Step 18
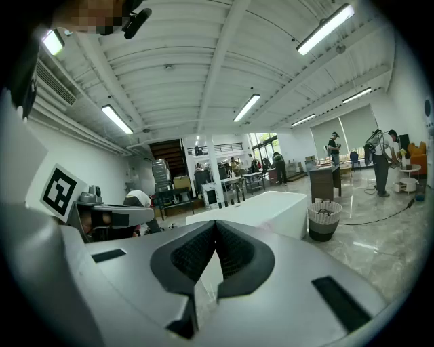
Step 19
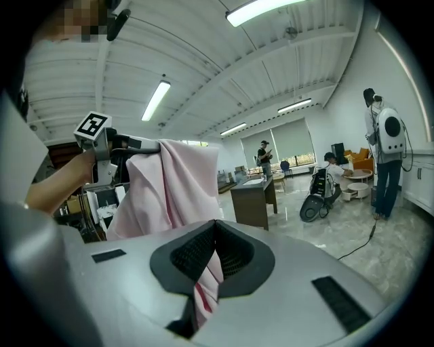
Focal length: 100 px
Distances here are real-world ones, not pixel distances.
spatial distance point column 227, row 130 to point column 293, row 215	3.71 metres
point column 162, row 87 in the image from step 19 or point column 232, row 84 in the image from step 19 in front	Point column 162, row 87 in the image from step 19
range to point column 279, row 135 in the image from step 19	4.10 metres
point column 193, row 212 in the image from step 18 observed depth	2.95 metres
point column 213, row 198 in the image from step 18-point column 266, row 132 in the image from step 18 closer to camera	Point column 213, row 198 in the image from step 18
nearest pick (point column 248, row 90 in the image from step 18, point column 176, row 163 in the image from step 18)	Point column 248, row 90 in the image from step 18
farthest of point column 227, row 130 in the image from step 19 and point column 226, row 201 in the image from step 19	Point column 227, row 130 in the image from step 19
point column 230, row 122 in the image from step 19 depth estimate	3.71 metres
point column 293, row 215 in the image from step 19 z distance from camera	1.48 metres
